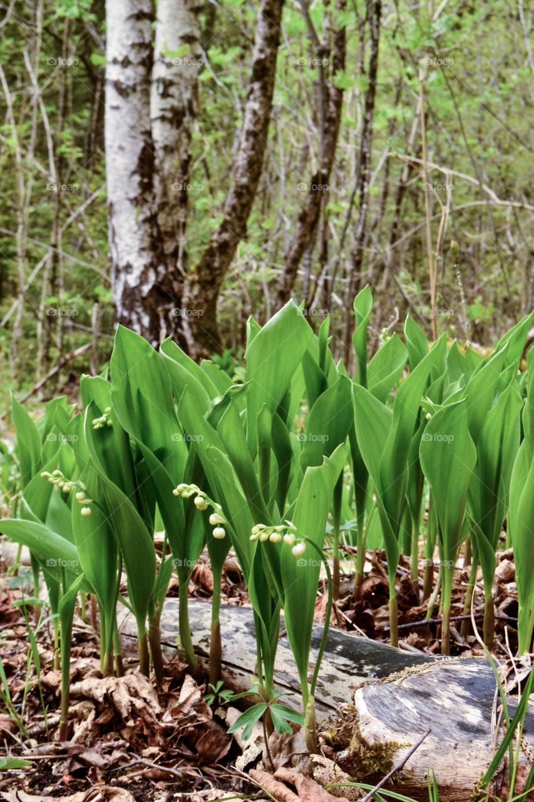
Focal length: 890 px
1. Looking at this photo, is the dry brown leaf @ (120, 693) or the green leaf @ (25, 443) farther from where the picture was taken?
The green leaf
